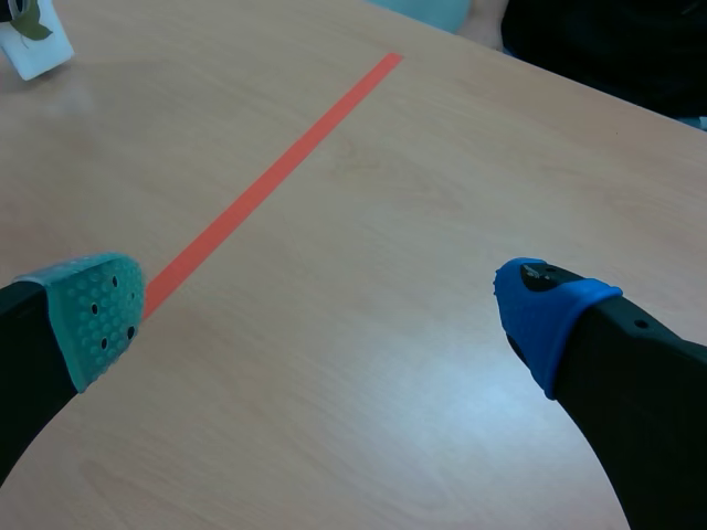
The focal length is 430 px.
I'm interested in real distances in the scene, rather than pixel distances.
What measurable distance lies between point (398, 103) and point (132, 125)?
283 millimetres

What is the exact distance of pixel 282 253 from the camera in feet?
1.195

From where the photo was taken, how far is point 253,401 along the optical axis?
0.296 m

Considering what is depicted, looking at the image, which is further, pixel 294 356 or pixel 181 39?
pixel 181 39

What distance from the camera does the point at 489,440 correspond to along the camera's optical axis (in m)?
0.302

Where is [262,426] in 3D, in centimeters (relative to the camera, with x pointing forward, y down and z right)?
(28.8, 11.0, -6.5)

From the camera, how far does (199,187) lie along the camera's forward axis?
0.393 m

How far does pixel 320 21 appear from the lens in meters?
0.571

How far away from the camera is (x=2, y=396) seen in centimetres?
7.5

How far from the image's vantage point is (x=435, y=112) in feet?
1.620

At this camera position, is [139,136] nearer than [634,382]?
No

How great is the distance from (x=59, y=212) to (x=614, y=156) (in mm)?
566

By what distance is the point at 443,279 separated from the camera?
370 millimetres

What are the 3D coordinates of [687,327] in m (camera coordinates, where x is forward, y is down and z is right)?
(0.375, 0.057, 0.288)

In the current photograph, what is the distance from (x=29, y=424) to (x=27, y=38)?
48.5cm

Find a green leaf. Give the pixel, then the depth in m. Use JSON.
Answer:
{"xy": [33, 24], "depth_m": 0.409}

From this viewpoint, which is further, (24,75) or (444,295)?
(24,75)

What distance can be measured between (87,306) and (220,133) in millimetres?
381
